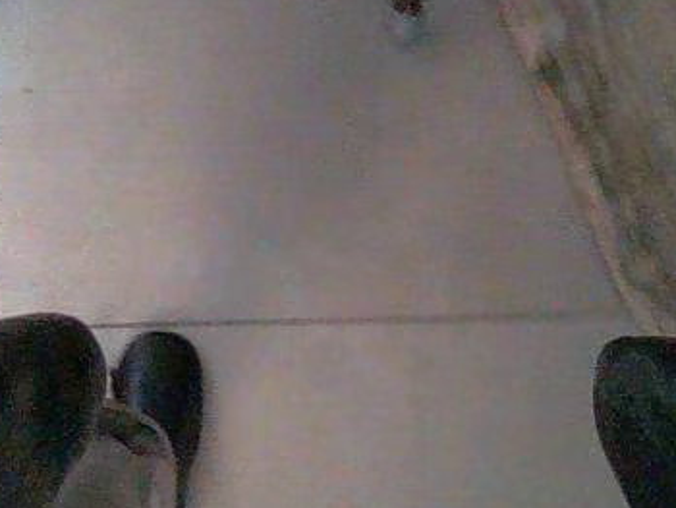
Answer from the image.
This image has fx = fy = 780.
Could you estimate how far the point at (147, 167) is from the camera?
around 61.0 centimetres
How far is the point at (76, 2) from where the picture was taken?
around 61.0 centimetres
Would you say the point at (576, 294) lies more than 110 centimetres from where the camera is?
no
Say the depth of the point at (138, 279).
around 60.4 centimetres
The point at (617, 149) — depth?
around 66.7 centimetres
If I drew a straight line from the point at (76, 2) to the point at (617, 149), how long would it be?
around 45.2 centimetres
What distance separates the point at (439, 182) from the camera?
around 64.5 centimetres
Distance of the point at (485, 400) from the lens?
around 63.7 centimetres
